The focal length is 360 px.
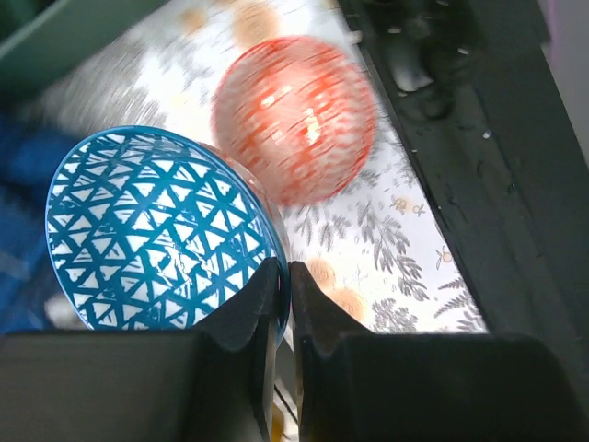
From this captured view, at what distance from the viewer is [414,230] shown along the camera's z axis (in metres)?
0.318

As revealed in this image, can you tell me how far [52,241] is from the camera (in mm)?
164

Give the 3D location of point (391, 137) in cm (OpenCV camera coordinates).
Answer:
(8.8, -7.3, 30.4)

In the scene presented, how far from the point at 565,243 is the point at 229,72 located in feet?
1.011

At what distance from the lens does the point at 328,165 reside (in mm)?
269

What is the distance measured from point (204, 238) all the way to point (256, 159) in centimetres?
12.2

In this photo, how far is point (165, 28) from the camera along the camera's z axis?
0.307 meters

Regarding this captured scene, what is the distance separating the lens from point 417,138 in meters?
0.303

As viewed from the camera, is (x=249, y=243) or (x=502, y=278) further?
(x=502, y=278)

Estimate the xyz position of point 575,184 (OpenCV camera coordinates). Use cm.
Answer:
(23.7, -3.3, 29.3)

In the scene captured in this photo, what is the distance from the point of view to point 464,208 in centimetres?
31.0

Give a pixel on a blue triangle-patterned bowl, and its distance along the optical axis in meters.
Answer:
(156, 230), 0.179 meters

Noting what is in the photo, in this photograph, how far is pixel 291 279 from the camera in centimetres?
12.6

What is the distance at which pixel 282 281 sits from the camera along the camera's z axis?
0.133 meters

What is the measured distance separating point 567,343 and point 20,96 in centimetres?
53.6

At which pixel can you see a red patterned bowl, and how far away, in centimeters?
(294, 115), 27.4 centimeters

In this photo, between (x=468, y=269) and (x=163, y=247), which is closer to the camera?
(x=163, y=247)

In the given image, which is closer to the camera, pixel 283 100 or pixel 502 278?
pixel 283 100

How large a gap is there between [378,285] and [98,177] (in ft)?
0.833
